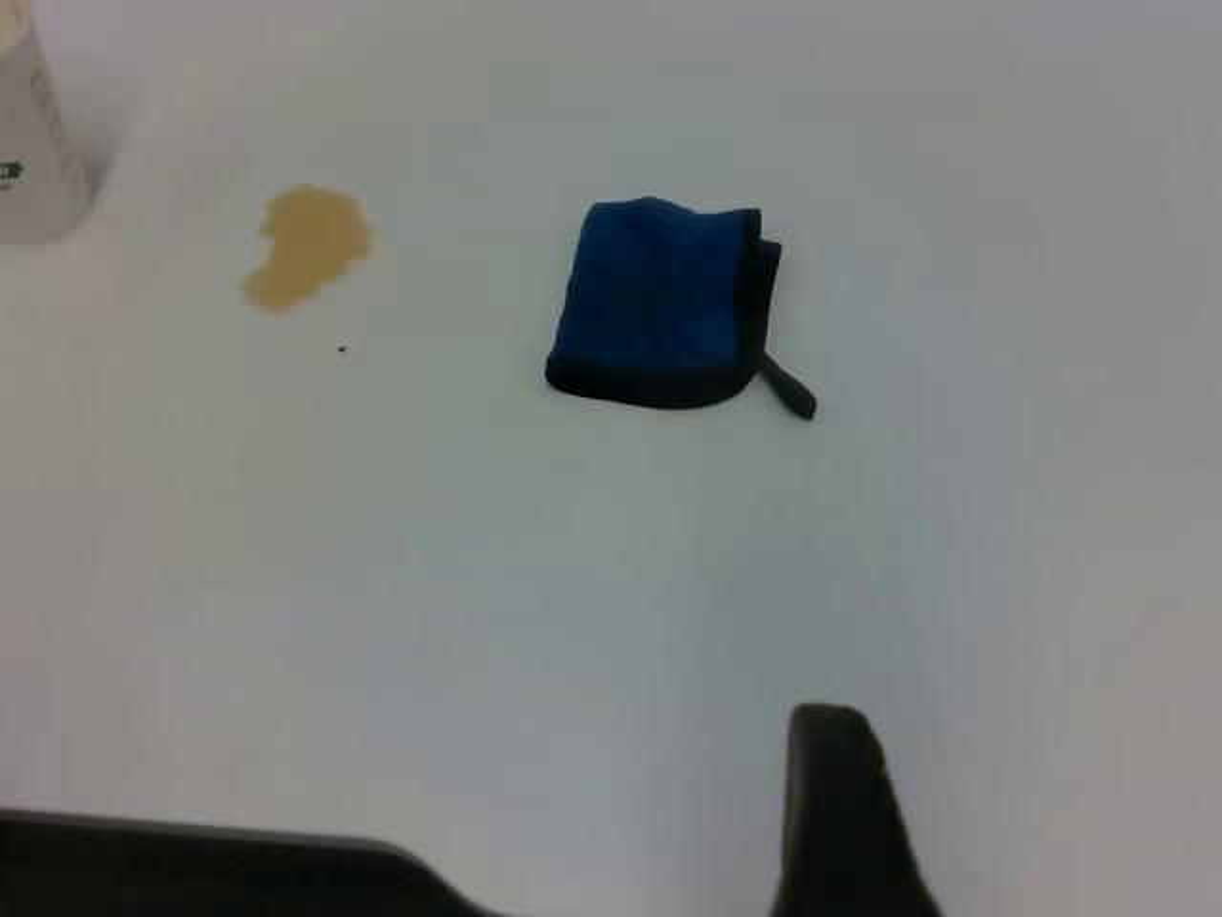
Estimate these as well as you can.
For the stain seen at x=306, y=245, the width is 7.9cm.
The range from the camera to the rag seen at x=659, y=306 is 58.5cm.
Relative to the camera, the stain seen at x=306, y=245 sits at a depth of 63.6cm.
